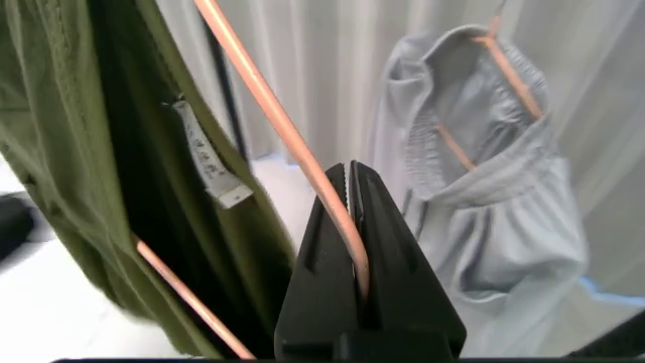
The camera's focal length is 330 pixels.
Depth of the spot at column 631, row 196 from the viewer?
approx. 35.9 inches
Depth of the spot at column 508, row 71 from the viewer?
approx. 12.3 inches
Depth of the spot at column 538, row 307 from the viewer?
approx. 12.1 inches
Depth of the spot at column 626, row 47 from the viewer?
approx. 27.8 inches
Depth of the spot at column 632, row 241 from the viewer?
approx. 39.9 inches
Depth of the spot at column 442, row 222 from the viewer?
approx. 15.7 inches
